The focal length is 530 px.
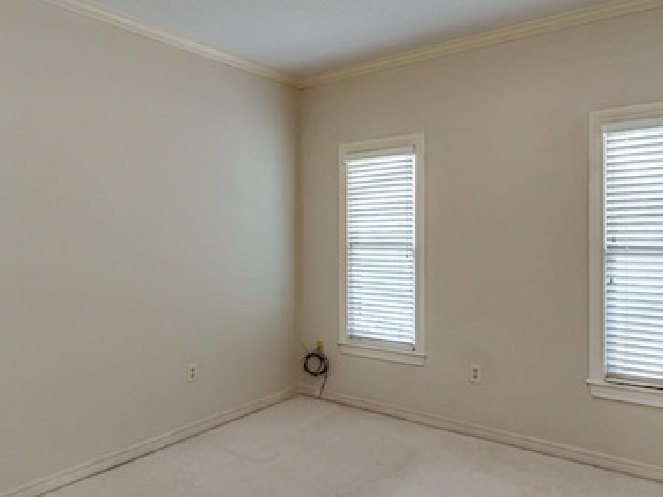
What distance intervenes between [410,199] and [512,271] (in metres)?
0.95

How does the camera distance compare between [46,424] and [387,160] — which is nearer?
[46,424]

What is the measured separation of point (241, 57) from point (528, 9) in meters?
2.03

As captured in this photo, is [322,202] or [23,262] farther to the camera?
[322,202]

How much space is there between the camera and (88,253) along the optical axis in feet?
10.1

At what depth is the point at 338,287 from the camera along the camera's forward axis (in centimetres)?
450

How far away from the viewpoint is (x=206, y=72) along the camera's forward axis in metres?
3.85

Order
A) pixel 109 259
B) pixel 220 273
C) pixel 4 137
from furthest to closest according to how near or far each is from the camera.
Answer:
pixel 220 273, pixel 109 259, pixel 4 137

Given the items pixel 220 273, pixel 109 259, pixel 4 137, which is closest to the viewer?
pixel 4 137

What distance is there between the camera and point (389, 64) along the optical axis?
4.17 metres

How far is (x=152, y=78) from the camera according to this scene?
3.46 meters

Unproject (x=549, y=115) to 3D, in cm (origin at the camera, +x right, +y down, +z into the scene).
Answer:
(140, -86, 350)

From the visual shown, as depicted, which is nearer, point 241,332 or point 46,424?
point 46,424

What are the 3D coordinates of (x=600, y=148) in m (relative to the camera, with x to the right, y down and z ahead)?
(1.63, -0.61, 3.30)

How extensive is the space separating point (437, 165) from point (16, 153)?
273cm

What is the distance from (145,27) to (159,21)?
0.10 m

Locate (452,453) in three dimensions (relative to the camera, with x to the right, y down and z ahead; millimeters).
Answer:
(784, 1340, 3471)

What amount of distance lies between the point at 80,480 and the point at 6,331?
3.25ft

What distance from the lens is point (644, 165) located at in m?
3.18

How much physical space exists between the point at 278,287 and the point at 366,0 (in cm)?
236

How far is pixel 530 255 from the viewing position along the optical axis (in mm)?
3562

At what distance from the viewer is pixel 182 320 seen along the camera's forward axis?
3.67 meters

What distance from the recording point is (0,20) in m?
2.70
